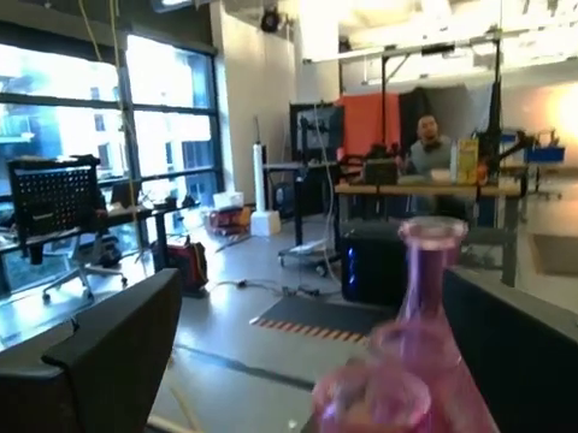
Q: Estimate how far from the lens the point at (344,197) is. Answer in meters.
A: 3.15 meters
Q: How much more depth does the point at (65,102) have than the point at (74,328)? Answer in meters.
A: 3.55 meters
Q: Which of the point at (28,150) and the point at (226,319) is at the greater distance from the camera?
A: the point at (28,150)
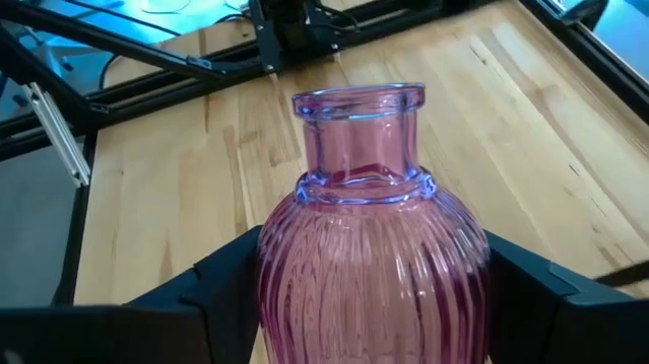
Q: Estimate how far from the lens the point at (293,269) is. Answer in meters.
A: 0.07 meters
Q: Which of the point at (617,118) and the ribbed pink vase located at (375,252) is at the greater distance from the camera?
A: the point at (617,118)
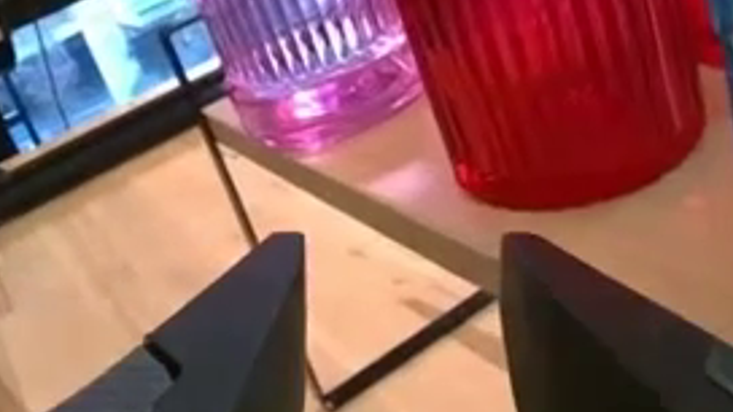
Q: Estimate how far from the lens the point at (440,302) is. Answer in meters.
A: 0.43 meters
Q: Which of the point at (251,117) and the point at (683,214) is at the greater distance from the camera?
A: the point at (251,117)
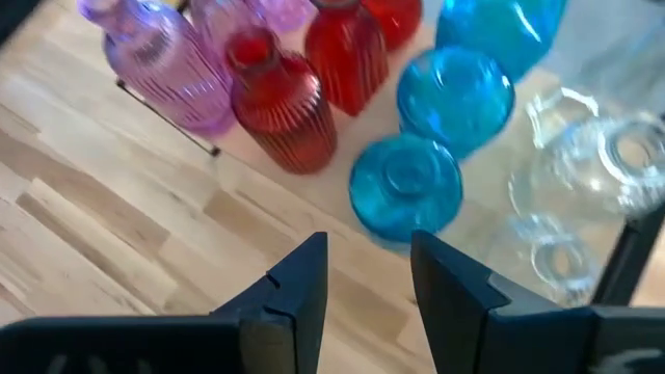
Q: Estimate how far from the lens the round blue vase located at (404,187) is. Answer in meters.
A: 0.18 meters
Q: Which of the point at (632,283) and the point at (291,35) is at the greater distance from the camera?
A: the point at (291,35)
